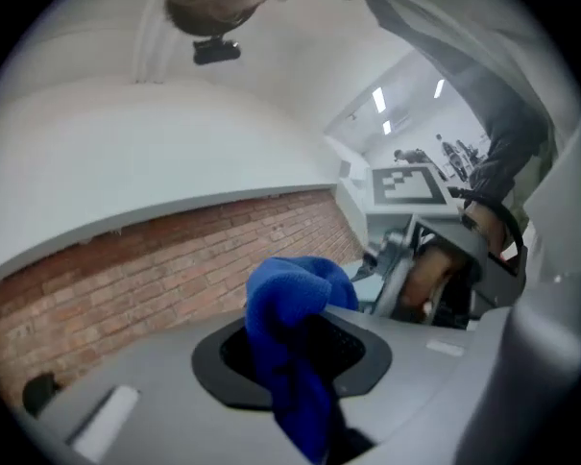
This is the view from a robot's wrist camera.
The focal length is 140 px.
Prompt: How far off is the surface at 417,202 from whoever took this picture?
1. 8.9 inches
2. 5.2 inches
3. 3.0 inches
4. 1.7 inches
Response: 3

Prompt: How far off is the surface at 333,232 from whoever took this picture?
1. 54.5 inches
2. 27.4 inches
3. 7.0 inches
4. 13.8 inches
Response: 1

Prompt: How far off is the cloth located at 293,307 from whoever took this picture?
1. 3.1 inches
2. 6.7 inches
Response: 1

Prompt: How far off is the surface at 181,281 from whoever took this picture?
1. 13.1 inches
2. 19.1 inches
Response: 2

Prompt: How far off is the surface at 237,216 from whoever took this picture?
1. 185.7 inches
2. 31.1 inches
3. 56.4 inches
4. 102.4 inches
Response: 2

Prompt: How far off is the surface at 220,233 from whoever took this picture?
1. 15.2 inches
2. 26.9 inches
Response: 2

